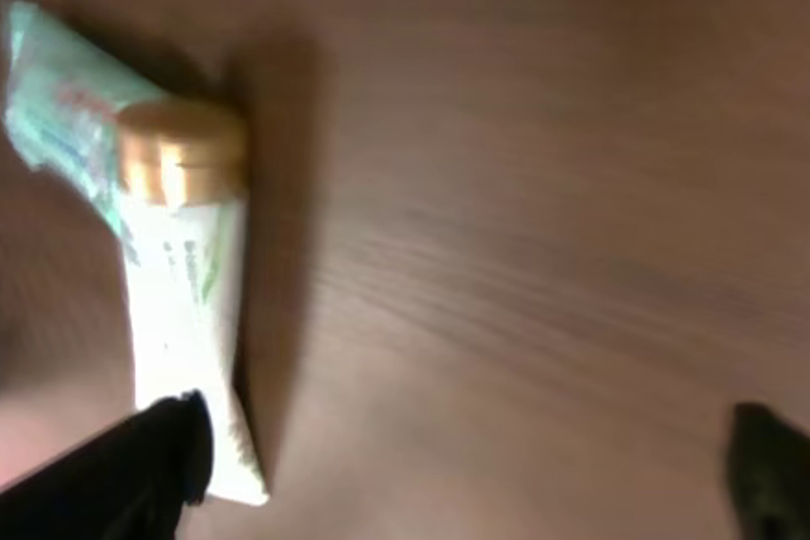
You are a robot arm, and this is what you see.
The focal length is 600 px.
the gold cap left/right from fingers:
10 cm left
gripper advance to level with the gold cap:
14 cm
